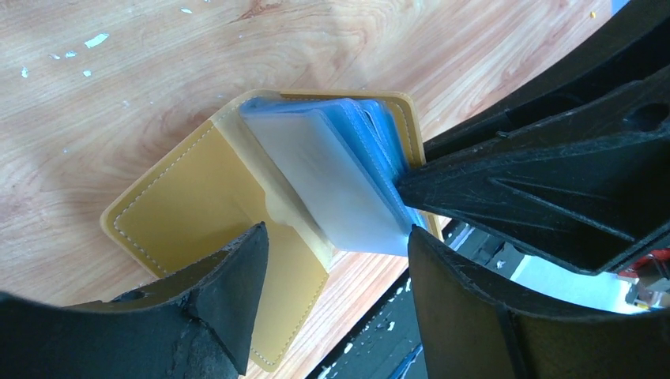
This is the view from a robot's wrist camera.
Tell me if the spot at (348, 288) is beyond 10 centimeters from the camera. Yep
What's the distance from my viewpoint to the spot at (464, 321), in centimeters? 8.3 centimeters
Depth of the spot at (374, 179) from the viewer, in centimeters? 12.9 centimeters
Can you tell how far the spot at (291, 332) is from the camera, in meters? 0.173 meters
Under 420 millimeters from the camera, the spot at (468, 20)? Yep
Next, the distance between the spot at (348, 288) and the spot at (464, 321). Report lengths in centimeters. 15.5 centimeters
